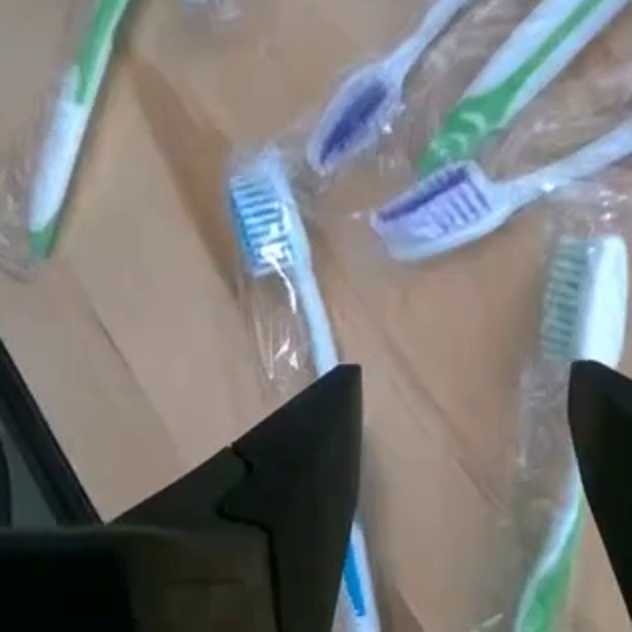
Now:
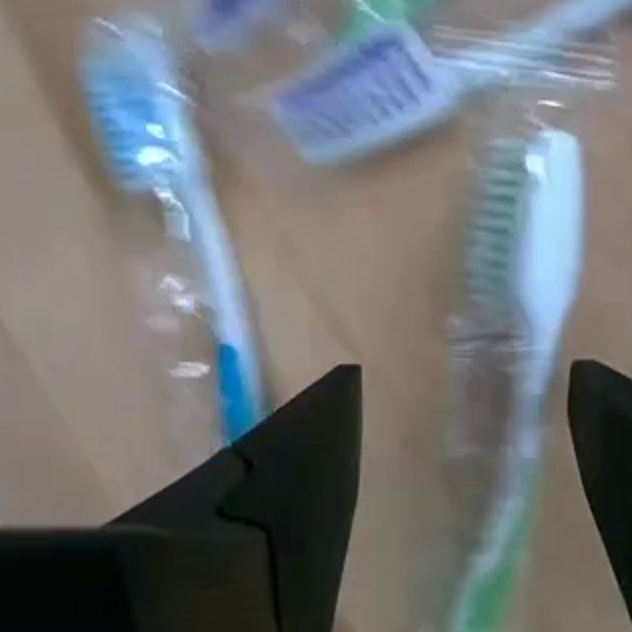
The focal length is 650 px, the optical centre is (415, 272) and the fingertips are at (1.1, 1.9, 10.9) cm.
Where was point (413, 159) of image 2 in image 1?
[475, 258]
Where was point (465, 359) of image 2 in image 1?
[534, 402]
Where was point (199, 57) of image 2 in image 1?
[315, 182]
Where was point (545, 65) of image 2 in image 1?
[582, 190]
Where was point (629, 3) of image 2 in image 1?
out of view
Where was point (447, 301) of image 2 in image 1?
[516, 359]
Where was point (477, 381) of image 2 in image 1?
[544, 419]
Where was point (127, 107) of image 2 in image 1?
[261, 215]
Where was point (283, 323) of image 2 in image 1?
[372, 378]
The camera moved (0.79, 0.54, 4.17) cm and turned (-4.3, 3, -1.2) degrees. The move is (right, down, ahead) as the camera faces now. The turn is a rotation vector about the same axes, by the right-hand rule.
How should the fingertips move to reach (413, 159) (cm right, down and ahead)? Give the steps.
Same point in image 1: (475, 258)
Lens distortion: small
Without the rotation = (475, 258) rotated by (4.3, -3, 1.2) degrees = (442, 210)
Parallax in y = 210 - 159 = 51 px
Pixels from centre = 210 - 272 = -62 px
Depth = (focal length × move down - pixels from centre × move ahead) / parallax = (650 × 0.54 - (-62) × 4.17) / 51 = (351 - (-258.54)) / 51 = 609.54 / 51 = 12.0 cm
Right of the camera = (x - centre x) × depth / focal length = (413 - 415) × 12.0 / 650 = 0.0 cm
Down from the camera = (y - centre y) × depth / focal length = (159 - 272) × 12.0 / 650 = -2.1 cm
Offset = (right, down, depth) - fingertips = (0.0, -2.1, 12.0) - (1.1, 1.9, 10.9) = (-1.1, -4.0, 1.1) cm
Between the fingers? no
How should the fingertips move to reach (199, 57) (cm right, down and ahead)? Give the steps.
Same point in image 1: (315, 182)
Lens distortion: small
Without the rotation = (315, 182) rotated by (4.3, -3, 1.2) degrees = (281, 128)
Parallax in x = 281 - 199 = 82 px
Pixels from centre = 281 - 415 = -134 px
Depth = (focal length × move right - pixels from centre × move ahead) / parallax = (650 × 0.79 - (-134) × 4.17) / 82 = (513.5 - (-558.78)) / 82 = 1072.28 / 82 = 13.1 cm
Right of the camera = (x - centre x) × depth / focal length = (199 - 415) × 13.1 / 650 = -4.4 cm
Down from the camera = (y - centre y) × depth / focal length = (57 - 272) × 13.1 / 650 = -4.3 cm
Offset = (right, down, depth) - fingertips = (-4.4, -4.3, 13.1) - (1.1, 1.9, 10.9) = (-5.5, -6.2, 2.2) cm
Between the fingers? no
